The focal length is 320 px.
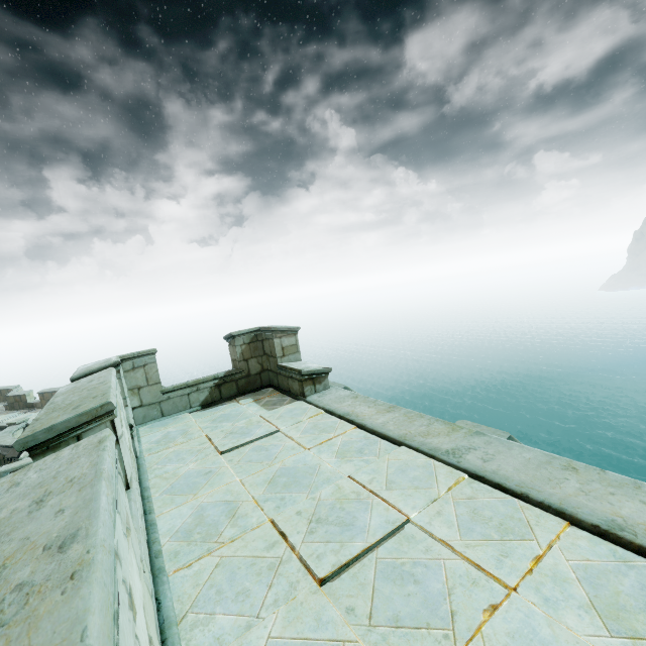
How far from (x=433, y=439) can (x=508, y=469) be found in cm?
89

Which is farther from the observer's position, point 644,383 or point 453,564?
point 644,383

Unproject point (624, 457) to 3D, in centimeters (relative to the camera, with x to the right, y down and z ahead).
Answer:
(4069, 1820, 4362)

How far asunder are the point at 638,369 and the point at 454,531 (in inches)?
3978

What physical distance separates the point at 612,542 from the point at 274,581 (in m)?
2.40

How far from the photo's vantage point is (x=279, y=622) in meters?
2.03

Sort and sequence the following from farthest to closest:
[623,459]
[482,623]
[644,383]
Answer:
[644,383] → [623,459] → [482,623]

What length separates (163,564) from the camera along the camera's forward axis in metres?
2.62

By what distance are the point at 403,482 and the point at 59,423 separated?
3.03 m

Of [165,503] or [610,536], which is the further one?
[165,503]

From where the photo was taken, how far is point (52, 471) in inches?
62.2

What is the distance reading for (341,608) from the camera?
210 centimetres

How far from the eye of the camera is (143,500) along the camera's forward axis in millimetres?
3545

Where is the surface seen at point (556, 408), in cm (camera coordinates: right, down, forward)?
(4901, 1789, 6775)

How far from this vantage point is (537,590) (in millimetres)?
2016

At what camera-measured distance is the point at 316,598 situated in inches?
84.8

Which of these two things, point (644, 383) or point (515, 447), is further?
point (644, 383)

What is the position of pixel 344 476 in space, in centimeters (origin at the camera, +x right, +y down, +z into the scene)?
(23, 166, 349)

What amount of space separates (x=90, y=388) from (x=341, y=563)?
3.03 m

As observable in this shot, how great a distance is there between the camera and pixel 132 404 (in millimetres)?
5953

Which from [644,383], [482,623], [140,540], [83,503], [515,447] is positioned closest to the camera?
[83,503]

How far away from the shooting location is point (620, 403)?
60500mm

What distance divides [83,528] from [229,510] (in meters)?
2.46
